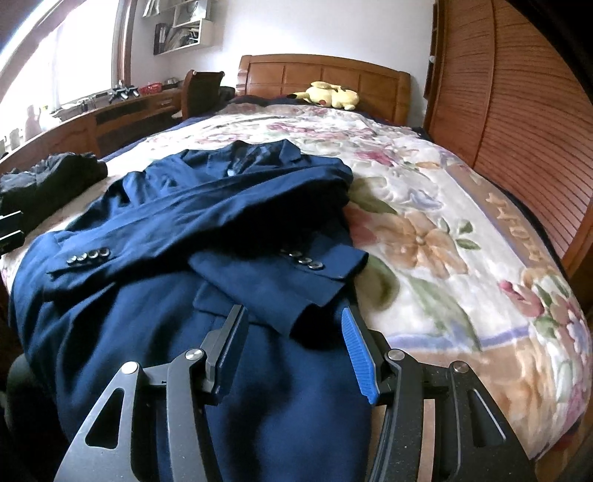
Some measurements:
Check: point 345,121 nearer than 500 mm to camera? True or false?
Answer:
False.
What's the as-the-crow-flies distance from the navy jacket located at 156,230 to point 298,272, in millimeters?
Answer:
169 mm.
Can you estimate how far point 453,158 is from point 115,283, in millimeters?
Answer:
915 mm.
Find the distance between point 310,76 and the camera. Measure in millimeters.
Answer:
1453 mm.
